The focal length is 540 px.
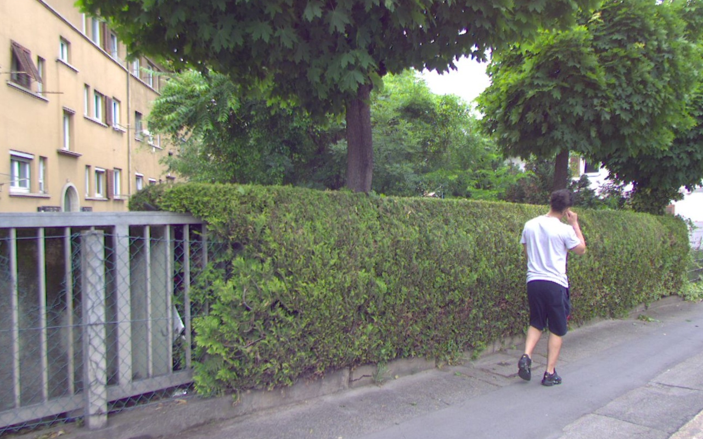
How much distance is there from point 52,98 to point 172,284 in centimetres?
1664

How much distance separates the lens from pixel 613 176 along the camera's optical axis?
12409 millimetres

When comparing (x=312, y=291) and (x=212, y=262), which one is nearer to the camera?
(x=212, y=262)

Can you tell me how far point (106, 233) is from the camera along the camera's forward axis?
3.05 meters

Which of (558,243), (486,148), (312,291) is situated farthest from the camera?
(486,148)

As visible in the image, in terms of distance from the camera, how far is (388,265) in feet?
15.0

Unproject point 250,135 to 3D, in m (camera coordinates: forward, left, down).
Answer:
(12.75, 2.38, -1.91)

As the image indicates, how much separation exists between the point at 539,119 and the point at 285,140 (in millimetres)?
7266

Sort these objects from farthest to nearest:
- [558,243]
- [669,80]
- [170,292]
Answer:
[669,80]
[558,243]
[170,292]

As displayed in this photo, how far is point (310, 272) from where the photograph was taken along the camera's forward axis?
3.93 m

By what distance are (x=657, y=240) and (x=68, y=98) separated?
1785 cm

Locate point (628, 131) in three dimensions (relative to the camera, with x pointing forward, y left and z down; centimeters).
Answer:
(751, -370, -112)

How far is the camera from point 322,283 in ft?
13.2

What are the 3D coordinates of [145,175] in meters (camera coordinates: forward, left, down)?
(27.47, 10.60, -2.20)

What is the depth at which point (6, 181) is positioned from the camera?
13.8 m

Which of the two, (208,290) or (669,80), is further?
(669,80)

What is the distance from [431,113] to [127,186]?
17.5 m

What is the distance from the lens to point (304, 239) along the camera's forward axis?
3.93 meters

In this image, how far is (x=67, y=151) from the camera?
18074 millimetres

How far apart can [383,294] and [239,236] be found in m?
1.41

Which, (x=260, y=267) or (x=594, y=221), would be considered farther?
(x=594, y=221)

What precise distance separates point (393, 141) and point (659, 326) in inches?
245

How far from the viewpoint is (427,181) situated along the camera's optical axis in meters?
12.4
